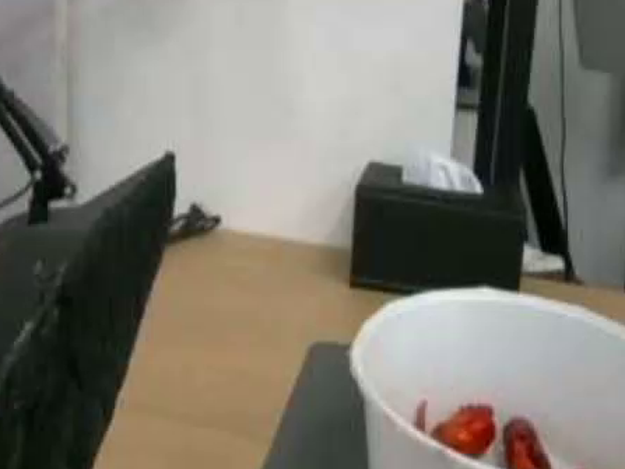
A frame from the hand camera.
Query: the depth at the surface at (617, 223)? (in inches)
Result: 112.7
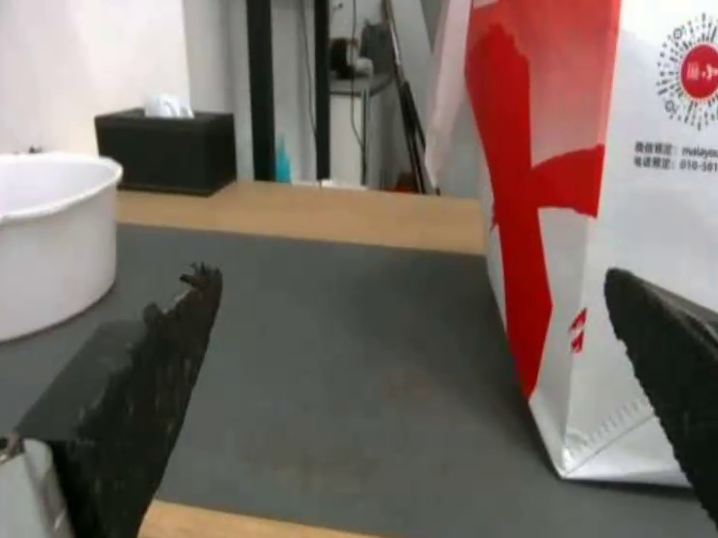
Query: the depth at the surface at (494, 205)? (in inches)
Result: 13.7
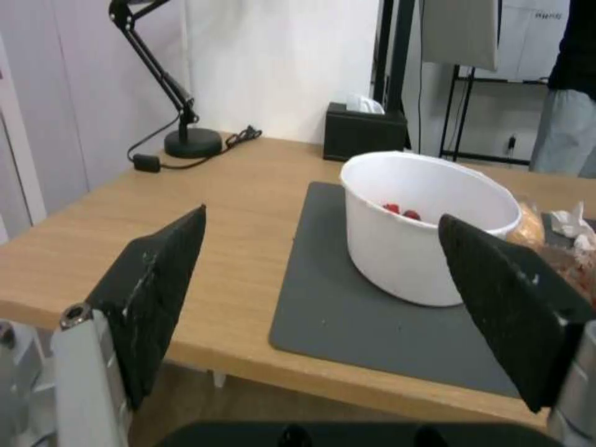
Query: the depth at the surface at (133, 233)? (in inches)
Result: 19.3
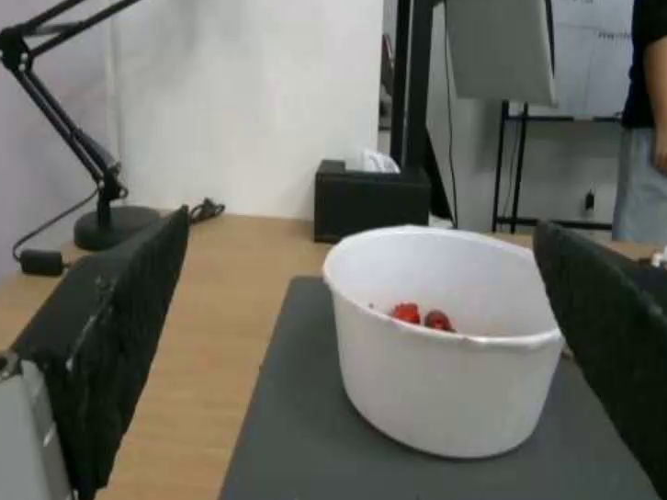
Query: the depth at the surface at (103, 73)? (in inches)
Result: 34.2
